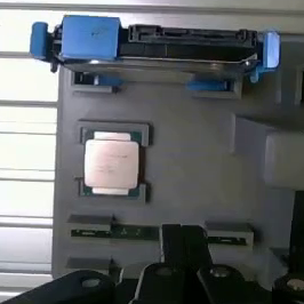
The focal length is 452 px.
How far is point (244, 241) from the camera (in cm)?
34.6
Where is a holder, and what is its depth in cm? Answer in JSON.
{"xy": [201, 164], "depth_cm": 36.4}
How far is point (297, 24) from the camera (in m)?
0.36
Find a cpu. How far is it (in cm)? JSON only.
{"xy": [111, 164], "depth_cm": 35.2}
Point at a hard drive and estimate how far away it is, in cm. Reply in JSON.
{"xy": [157, 46], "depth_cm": 21.4}
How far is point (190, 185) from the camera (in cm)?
36.5
